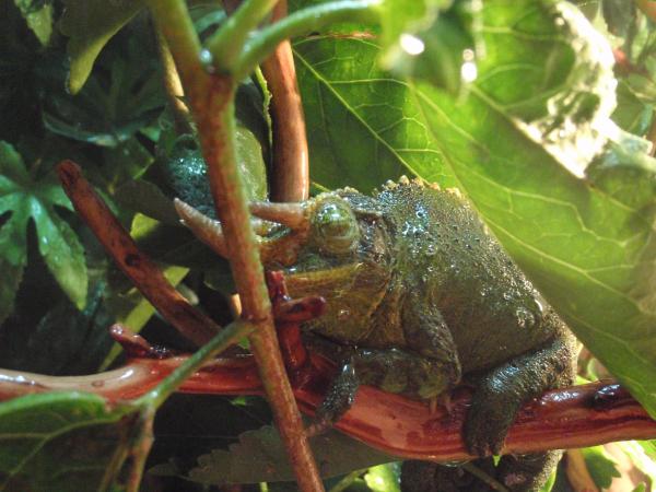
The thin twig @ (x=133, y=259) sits 29 cm from the camera.
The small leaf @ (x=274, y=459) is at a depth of 32 cm.
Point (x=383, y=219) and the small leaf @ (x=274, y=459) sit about 8 cm from each other.
